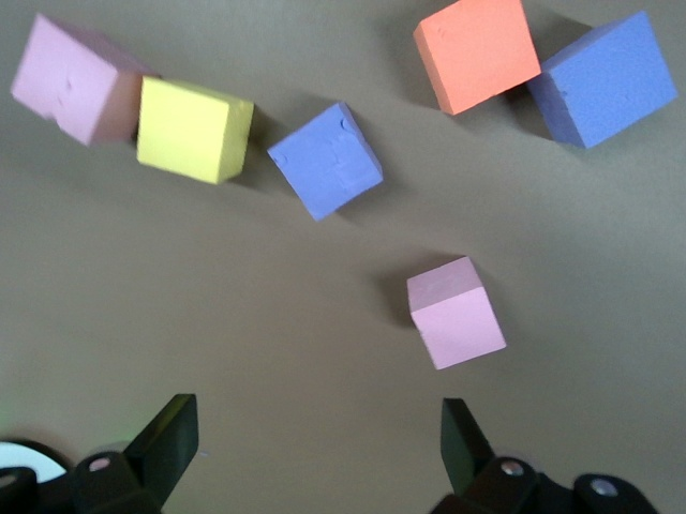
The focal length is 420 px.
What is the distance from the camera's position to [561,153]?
0.34m

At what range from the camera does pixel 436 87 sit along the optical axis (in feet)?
1.00

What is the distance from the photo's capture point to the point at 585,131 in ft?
0.90

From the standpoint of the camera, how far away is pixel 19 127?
1.193 ft

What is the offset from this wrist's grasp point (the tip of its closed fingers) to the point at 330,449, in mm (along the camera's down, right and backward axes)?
(151, -7, -305)

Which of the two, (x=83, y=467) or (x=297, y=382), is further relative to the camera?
(x=297, y=382)

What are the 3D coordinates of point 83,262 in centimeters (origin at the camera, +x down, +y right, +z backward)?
(0.1, -26.0, -40.7)

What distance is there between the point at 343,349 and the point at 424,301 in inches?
4.80

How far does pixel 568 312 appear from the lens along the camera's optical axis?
15.15 inches

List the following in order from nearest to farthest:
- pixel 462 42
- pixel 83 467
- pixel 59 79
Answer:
pixel 83 467
pixel 462 42
pixel 59 79

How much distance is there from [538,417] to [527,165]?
0.26 meters

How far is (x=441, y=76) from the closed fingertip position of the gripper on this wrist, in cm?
22.2

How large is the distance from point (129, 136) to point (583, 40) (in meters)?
0.36

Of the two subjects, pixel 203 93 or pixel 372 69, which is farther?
pixel 372 69

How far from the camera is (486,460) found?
0.11 meters

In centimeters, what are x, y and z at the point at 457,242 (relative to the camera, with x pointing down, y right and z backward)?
(-1.7, 9.9, -37.0)

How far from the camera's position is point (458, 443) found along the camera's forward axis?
0.416 feet

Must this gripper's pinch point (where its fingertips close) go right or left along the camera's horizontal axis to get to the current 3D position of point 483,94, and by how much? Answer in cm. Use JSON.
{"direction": "right", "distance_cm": 10.1}

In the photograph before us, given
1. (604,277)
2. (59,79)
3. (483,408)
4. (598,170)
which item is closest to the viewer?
(59,79)

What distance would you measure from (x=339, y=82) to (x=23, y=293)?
0.39 m

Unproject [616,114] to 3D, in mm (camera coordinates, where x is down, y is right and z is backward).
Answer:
(-96, 176, -268)

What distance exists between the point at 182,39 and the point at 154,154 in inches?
4.01

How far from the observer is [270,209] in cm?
37.2

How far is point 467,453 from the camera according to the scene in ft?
0.38

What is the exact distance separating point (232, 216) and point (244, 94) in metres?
0.10

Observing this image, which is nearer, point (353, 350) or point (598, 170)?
point (598, 170)

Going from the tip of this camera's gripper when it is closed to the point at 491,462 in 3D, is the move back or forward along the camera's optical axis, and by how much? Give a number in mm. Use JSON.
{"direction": "back", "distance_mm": 56}
